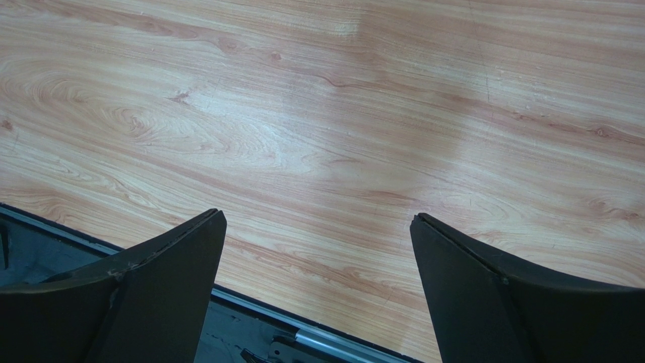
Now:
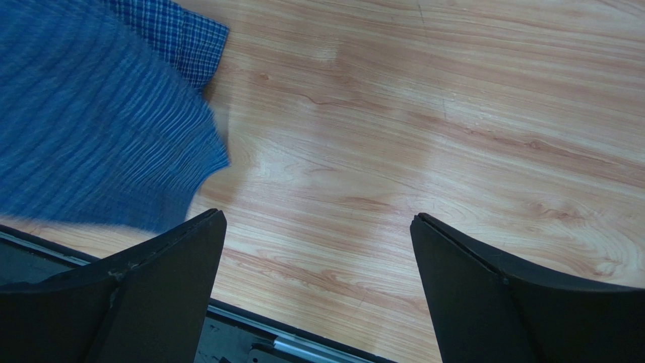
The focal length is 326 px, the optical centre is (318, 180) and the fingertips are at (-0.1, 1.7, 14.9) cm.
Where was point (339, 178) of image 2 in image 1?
[362, 170]
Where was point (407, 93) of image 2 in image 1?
[443, 71]
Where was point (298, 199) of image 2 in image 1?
[317, 193]
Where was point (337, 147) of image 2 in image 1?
[360, 135]
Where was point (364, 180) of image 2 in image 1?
[390, 172]
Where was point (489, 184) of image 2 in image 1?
[538, 178]
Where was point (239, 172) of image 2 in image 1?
[253, 162]
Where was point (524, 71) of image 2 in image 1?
[595, 39]
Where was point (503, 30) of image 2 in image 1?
out of view
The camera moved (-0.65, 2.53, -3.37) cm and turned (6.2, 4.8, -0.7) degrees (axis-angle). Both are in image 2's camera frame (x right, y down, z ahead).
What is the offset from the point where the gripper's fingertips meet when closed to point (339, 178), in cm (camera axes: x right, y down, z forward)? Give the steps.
In image 1: (362, 170)
Lens distortion: small
Corrected for the turn = (362, 170) rotated by (-6.2, -4.8, 0.7) degrees = (334, 206)
Disparity in y = 206 - 178 = 28 px
Pixels from centre = 206 - 180 = 26 px
Depth = (focal length * move down - pixels from centre * move ahead) / disparity = (326 * 2.53 - 26 * (-3.37)) / 28 = (824.78 - (-87.62)) / 28 = 912.4 / 28 = 32.6 cm
Right of the camera = (x - centre x) * depth / focal length = (339 - 318) * 32.6 / 326 = 2.1 cm
Down from the camera = (y - centre y) * depth / focal length = (178 - 180) * 32.6 / 326 = -0.2 cm
Offset = (right, down, depth) - fingertips = (2.1, -0.2, 32.6) - (-0.1, 1.7, 14.9) = (2.2, -1.9, 17.7) cm
Between the fingers? no
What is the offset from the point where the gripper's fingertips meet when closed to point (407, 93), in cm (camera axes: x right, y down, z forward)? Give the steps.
In image 1: (443, 71)
Lens distortion: small
Corrected for the turn = (443, 71) rotated by (-6.2, -4.8, 0.7) degrees = (411, 113)
Disparity in y = 113 - 93 = 20 px
Pixels from centre = 113 - 180 = -67 px
Depth = (focal length * move down - pixels from centre * move ahead) / disparity = (326 * 2.53 - (-67) * (-3.37)) / 20 = (824.78 - 225.79) / 20 = 598.99 / 20 = 29.9 cm
Right of the camera = (x - centre x) * depth / focal length = (407 - 318) * 29.9 / 326 = 8.2 cm
Down from the camera = (y - centre y) * depth / focal length = (93 - 180) * 29.9 / 326 = -8.0 cm
Offset = (right, down, depth) - fingertips = (8.2, -8.0, 29.9) - (-0.1, 1.7, 14.9) = (8.3, -9.7, 15.0) cm
Between the fingers? no
